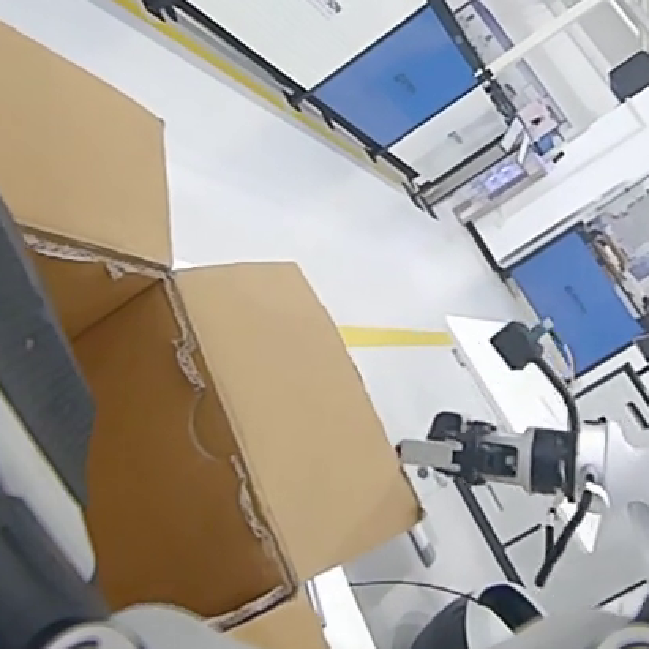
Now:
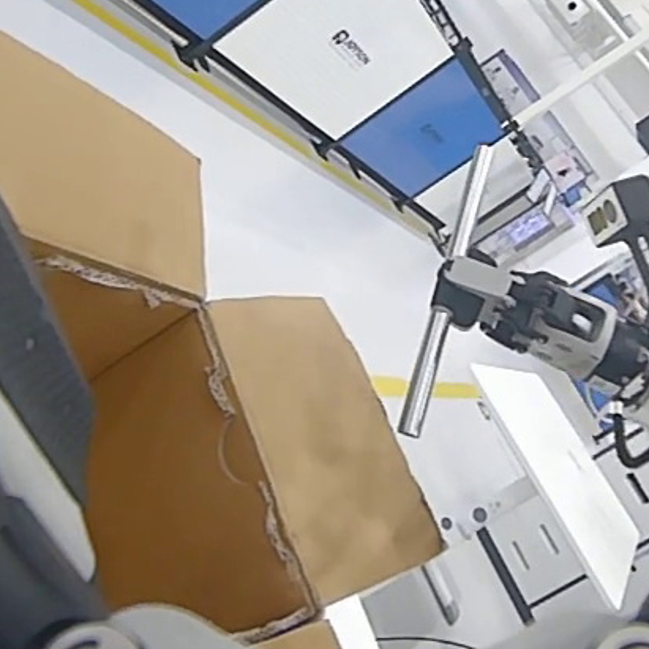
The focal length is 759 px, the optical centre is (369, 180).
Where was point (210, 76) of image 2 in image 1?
[178, 26]
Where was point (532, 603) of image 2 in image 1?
[506, 543]
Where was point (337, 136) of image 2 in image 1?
[309, 86]
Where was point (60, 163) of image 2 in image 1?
[11, 131]
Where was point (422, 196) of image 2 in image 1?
[396, 146]
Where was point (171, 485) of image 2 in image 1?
[141, 461]
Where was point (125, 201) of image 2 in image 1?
[84, 169]
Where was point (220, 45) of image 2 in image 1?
out of view
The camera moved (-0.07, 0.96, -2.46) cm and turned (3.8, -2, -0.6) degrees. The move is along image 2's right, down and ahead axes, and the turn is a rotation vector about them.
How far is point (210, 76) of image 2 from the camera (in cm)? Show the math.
Match in image 1: (178, 26)
Lens distortion: small
Corrected for the turn = (178, 26) rotated by (-3.8, 2, 0.6) degrees = (209, 77)
Parallax in x = 209 − 210 = -1 px, too small to triangulate
Depth by eye ≈ 369.2 cm
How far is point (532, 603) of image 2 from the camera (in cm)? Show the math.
Match in image 1: (506, 543)
Lens distortion: too large to triangulate
Depth by eye ≈ 299.3 cm
